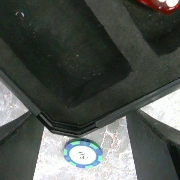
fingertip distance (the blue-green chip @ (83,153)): 59 millimetres
